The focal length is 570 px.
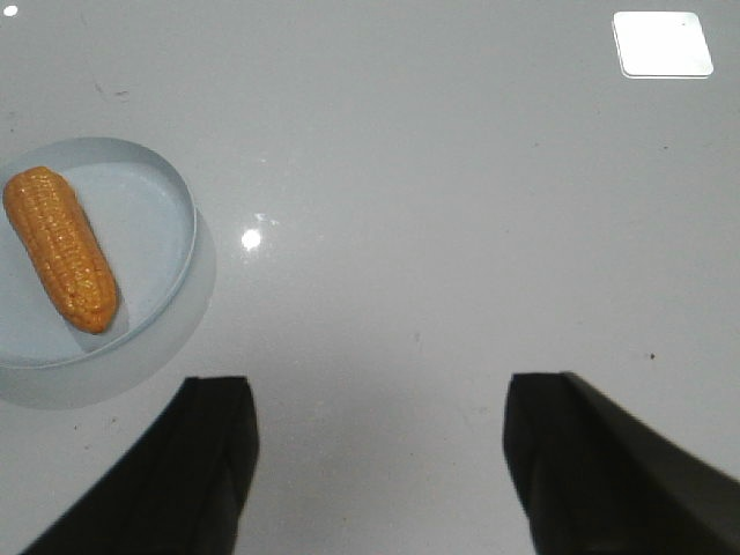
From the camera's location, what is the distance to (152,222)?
42.7 centimetres

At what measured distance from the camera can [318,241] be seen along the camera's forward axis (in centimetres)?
41.6

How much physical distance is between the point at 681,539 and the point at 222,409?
7.0cm

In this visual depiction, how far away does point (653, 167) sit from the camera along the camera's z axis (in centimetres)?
43.7

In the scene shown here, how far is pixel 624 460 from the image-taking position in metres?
0.082

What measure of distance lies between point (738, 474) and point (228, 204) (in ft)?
1.237

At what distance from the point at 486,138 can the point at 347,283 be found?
167 millimetres

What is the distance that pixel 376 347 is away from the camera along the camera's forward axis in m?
0.378

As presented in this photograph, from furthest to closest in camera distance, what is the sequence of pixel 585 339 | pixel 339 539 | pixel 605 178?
pixel 605 178, pixel 585 339, pixel 339 539

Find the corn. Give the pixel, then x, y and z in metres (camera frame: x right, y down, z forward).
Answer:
[59,249], at (-0.199, -0.010, 0.372)

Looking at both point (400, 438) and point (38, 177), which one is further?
point (38, 177)

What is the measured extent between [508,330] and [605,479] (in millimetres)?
304

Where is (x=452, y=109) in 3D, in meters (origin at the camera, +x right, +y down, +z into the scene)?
(0.071, -0.128, 0.470)

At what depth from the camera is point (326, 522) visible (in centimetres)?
33.1

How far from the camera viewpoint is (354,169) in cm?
44.4

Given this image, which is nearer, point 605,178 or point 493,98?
point 605,178

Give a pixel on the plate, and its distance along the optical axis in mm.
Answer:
[156, 230], 424 mm

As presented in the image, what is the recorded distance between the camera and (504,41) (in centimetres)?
50.3

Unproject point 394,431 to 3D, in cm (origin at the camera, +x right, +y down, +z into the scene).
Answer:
(1.8, 10.4, 35.3)
